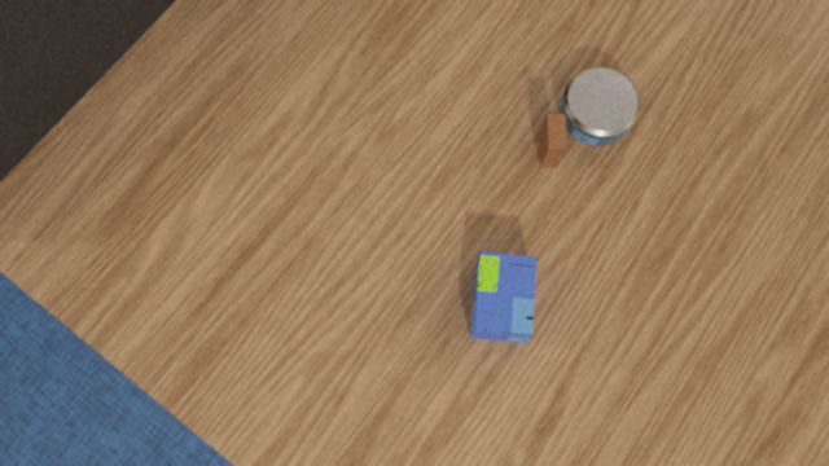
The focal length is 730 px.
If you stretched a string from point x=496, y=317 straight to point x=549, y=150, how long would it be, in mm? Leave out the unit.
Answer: 190
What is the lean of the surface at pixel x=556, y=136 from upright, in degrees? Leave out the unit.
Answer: 89
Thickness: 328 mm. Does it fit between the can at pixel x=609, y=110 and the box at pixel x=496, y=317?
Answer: No.
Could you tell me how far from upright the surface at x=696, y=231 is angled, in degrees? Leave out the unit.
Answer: 90
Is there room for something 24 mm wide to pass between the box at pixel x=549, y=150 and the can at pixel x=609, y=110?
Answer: No.
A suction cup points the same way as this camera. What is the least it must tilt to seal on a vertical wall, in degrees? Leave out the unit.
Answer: 74
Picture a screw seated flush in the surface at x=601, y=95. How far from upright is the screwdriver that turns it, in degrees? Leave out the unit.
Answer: 0
